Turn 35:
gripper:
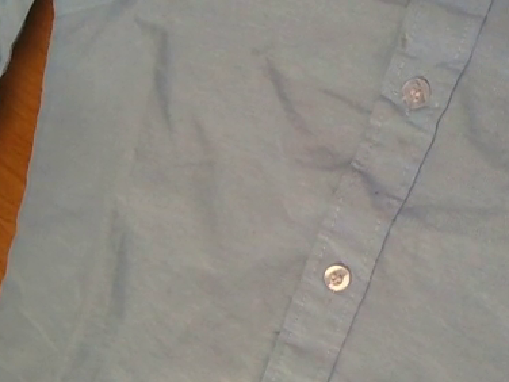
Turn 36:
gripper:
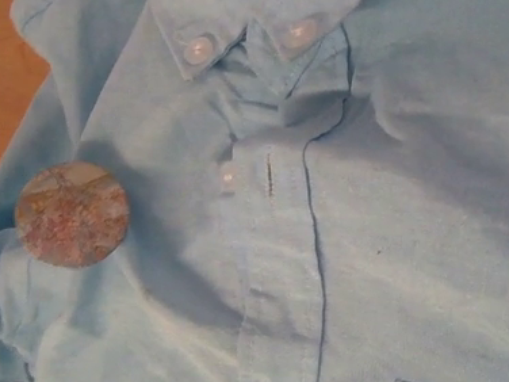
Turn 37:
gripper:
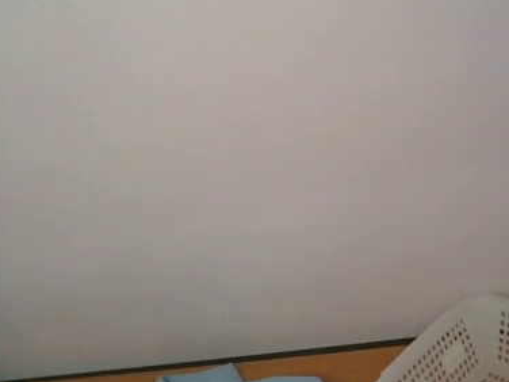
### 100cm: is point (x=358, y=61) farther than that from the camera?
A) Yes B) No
B

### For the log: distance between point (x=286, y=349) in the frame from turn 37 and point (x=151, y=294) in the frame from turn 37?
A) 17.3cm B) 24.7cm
B

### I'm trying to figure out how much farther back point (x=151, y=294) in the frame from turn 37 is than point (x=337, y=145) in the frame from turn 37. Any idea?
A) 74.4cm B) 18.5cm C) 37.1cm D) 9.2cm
B

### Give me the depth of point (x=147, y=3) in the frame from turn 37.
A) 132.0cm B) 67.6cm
B

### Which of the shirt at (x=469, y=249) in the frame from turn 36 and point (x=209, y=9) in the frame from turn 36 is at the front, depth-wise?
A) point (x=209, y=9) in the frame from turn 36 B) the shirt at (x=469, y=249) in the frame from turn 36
B

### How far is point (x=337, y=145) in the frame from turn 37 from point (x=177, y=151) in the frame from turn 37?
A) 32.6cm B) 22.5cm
B

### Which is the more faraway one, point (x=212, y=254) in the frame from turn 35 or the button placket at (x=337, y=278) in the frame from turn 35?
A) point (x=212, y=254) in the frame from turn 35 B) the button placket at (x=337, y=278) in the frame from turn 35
A

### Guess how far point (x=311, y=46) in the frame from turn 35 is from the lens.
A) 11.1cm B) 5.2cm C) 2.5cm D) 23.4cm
D

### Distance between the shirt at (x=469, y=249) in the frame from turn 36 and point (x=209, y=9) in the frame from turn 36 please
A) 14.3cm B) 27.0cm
A

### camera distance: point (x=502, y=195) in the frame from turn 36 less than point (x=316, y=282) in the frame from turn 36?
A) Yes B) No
A

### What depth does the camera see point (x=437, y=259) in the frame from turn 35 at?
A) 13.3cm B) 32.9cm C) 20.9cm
C

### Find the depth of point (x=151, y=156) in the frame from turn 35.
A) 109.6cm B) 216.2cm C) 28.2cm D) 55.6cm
C

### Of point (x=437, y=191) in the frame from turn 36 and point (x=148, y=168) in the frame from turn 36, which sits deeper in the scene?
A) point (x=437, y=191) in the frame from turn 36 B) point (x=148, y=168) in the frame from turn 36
B

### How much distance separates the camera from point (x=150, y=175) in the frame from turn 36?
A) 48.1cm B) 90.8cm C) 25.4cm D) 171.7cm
C

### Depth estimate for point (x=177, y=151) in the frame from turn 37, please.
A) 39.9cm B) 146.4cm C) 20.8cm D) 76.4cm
D

